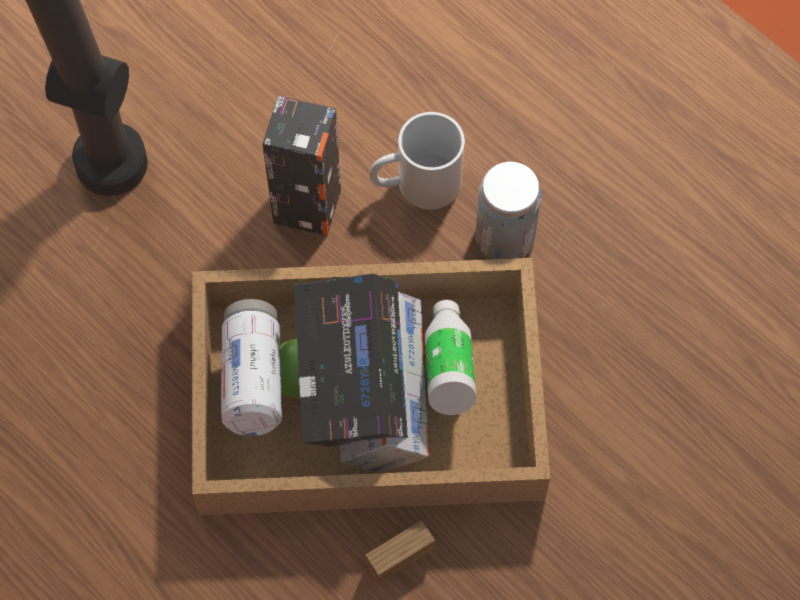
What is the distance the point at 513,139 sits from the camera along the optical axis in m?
2.237

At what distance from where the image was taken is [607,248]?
2.178 meters

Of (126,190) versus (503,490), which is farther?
(126,190)

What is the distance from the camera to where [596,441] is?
81.92 inches

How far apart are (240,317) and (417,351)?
199 millimetres

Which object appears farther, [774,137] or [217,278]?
[774,137]

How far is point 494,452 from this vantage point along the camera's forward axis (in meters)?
2.072

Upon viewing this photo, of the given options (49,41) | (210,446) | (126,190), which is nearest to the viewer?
(49,41)

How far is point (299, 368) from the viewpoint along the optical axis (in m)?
1.994

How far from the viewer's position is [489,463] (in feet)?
6.781

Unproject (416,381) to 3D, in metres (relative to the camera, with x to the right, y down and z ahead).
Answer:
(0.018, 0.089, 2.041)

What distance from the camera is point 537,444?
6.561ft

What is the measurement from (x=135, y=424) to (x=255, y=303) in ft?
0.653

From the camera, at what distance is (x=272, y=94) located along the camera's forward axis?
226.2 cm

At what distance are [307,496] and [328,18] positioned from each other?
2.087 ft

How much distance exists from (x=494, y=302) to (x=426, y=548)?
310 mm

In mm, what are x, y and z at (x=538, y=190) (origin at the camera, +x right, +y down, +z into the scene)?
(153, -121, 2066)
